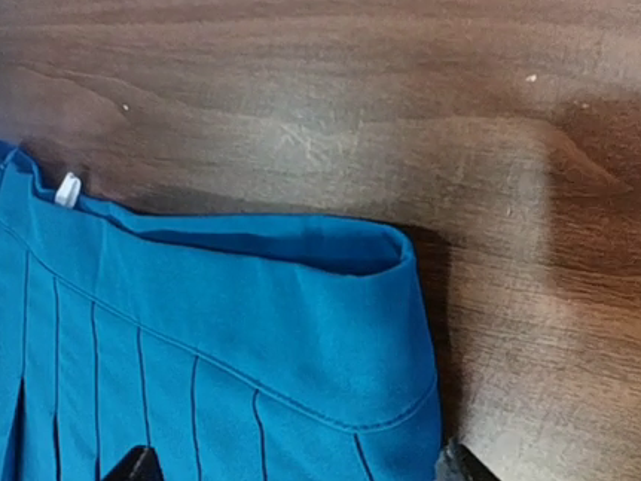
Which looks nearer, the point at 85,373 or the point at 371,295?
the point at 371,295

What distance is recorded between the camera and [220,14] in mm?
187

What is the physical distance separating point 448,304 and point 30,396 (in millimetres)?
287

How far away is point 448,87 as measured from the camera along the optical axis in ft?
0.467

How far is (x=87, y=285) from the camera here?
236 mm

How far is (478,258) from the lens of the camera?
0.142m

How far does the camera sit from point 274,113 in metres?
0.177

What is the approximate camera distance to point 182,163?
0.669 ft

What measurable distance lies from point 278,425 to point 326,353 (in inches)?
1.42

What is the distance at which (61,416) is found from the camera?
0.876 ft

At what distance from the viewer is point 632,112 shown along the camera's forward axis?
115 millimetres

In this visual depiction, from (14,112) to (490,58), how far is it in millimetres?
309

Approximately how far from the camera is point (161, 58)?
0.680 feet

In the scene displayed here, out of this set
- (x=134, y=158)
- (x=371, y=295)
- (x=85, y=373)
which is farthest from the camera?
(x=85, y=373)

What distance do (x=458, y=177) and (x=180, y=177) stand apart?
0.385 feet

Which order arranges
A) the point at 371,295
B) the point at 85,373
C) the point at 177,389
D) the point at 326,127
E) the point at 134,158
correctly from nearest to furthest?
the point at 371,295 < the point at 326,127 < the point at 177,389 < the point at 134,158 < the point at 85,373

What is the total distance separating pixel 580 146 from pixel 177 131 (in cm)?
15.6

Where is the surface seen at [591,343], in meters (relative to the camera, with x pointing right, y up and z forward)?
(0.076, -0.029, 0.126)

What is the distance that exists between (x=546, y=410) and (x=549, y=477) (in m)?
0.023

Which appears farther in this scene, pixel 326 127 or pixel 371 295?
pixel 326 127

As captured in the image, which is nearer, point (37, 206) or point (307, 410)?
point (307, 410)

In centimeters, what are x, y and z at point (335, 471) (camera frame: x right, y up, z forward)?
(0.5, -7.1, 14.5)

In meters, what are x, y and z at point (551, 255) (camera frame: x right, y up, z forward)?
(0.064, -0.005, 0.131)
